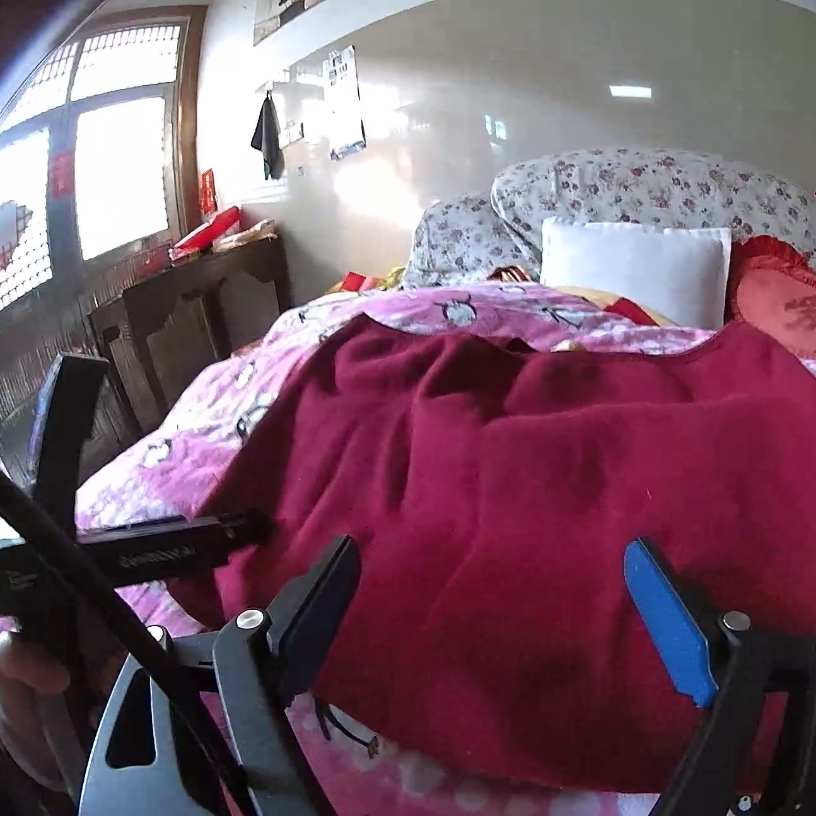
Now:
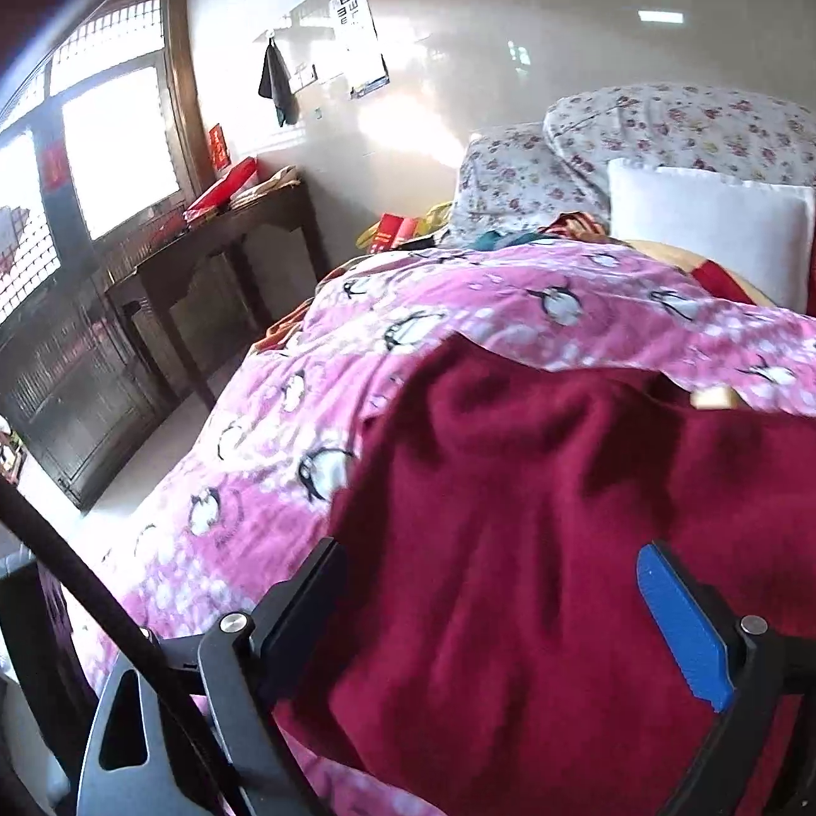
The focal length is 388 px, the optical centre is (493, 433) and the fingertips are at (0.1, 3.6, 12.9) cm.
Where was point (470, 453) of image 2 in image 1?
[356, 389]
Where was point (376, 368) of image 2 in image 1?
[307, 352]
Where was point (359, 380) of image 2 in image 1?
[293, 359]
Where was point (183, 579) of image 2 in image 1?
[127, 500]
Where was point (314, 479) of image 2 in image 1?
[247, 429]
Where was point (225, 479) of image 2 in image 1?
[179, 434]
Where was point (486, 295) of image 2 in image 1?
[400, 306]
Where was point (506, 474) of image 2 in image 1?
[380, 402]
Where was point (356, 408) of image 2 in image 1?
[287, 376]
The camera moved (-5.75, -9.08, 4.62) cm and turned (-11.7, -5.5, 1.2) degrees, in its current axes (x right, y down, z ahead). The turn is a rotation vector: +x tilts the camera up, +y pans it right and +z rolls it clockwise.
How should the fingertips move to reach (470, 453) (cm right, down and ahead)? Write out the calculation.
Match in image 1: (356, 389)
Lens distortion: small
Corrected for the turn = (356, 389) rotated by (11.7, 5.5, -1.2) degrees = (390, 311)
Disparity in y = 311 - 453 = -142 px
Pixels from centre = 311 - 433 = -122 px
Depth = (focal length * move down - pixels from centre * move ahead) / disparity = (388 * (-9.08) - (-122) * 4.62) / (-142) = (-3523.04 - (-563.64)) / (-142) = -2959.4 / (-142) = 20.8 cm
Right of the camera = (x - centre x) * depth / focal length = (470 - 493) * 20.8 / 388 = -1.2 cm
Down from the camera = (y - centre y) * depth / focal length = (453 - 433) * 20.8 / 388 = 1.1 cm
Offset = (right, down, depth) - fingertips = (-1.2, 1.1, 20.8) - (0.1, 3.6, 12.9) = (-1.3, -2.5, 7.9) cm
Between the fingers? no
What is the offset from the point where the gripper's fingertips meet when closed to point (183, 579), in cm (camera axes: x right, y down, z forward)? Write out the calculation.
Match in image 1: (127, 500)
Lens distortion: too large to triangulate
Depth by eye ≈ 20.0 cm
Right of the camera ≈ -22.6 cm
Down from the camera ≈ 10.7 cm
Offset = (right, down, depth) - fingertips = (-22.6, 10.7, 20.0) - (0.1, 3.6, 12.9) = (-22.7, 7.1, 7.1) cm
Between the fingers? no
